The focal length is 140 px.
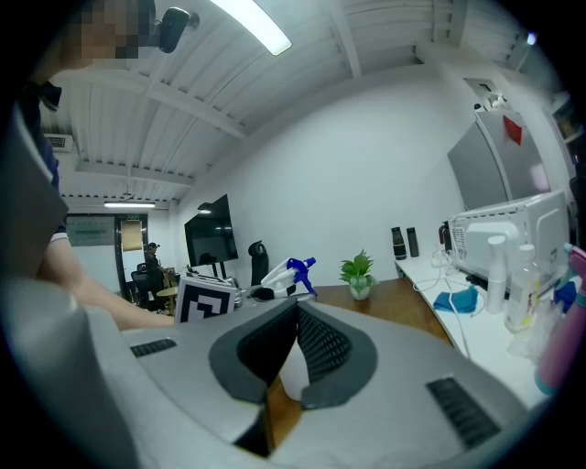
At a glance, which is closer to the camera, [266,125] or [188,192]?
[266,125]

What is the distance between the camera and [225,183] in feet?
6.342

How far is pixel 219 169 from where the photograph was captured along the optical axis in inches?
79.80

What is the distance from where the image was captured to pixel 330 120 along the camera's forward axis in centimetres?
112.6

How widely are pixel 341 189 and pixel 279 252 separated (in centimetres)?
89.0

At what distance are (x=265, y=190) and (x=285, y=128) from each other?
778 mm

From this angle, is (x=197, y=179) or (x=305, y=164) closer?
(x=305, y=164)

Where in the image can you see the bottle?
(286, 272)

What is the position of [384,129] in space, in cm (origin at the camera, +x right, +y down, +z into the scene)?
(77.0, -89.1, 89.7)

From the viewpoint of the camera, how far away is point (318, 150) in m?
1.210

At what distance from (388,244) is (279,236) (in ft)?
3.385

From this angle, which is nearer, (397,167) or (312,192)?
(397,167)

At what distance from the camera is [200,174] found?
236.3cm

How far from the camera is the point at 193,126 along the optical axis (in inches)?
53.30

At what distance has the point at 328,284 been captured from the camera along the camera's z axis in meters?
1.229

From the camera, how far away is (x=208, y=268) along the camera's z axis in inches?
89.32

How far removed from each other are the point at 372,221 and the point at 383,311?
0.778 m

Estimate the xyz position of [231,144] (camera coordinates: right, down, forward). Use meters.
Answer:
(-1.008, -1.419, 1.869)
